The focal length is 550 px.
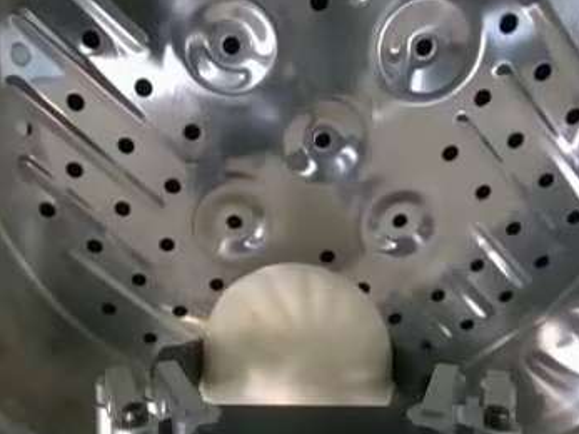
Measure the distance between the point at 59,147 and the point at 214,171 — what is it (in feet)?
0.204

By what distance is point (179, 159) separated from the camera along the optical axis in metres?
0.221

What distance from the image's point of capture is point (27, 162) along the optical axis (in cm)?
21.6

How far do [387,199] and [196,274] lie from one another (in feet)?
0.300

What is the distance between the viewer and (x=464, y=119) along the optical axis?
0.220 meters

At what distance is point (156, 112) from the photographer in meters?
0.211

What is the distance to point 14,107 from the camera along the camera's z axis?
20.6cm

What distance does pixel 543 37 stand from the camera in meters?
0.207

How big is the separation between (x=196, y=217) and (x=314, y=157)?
57 mm

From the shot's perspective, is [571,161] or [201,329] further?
[201,329]

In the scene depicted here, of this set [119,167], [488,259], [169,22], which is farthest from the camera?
[488,259]

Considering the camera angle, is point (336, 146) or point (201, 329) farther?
point (201, 329)

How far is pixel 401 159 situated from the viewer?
8.93 inches

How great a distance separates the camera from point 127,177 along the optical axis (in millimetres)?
222

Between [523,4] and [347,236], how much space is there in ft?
0.367

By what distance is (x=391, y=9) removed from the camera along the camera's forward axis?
0.654ft

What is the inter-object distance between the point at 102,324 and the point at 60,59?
12.2 centimetres

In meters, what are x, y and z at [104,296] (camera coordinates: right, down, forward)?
(-0.086, 0.036, 0.248)

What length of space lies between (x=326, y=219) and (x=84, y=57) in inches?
4.57

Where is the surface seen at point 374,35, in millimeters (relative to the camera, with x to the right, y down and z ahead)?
(31, -67, 203)

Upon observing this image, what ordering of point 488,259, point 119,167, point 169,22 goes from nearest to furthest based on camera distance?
point 169,22 → point 119,167 → point 488,259

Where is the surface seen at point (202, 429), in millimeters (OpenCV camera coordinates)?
(-24, 59, 151)

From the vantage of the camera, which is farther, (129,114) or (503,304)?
(503,304)
